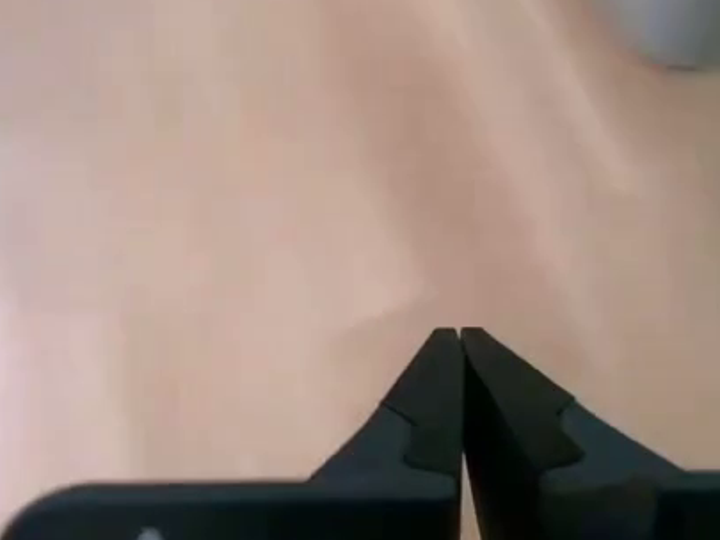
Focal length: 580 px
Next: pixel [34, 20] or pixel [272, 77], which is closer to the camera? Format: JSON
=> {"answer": "pixel [272, 77]"}
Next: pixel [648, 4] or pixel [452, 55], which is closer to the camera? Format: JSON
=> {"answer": "pixel [648, 4]"}
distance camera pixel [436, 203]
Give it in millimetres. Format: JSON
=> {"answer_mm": 215}
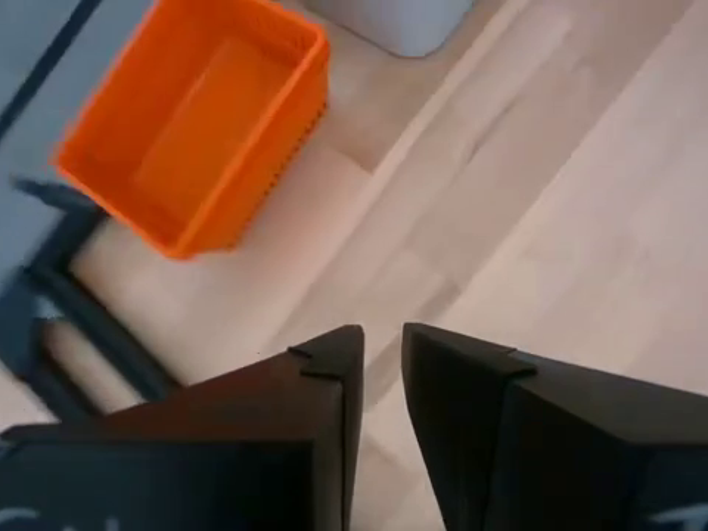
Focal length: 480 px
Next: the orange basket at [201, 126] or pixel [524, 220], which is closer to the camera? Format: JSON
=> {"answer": "pixel [524, 220]"}
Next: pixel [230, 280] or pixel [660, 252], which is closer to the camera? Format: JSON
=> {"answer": "pixel [660, 252]"}
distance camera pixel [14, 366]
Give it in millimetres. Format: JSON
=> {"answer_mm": 328}
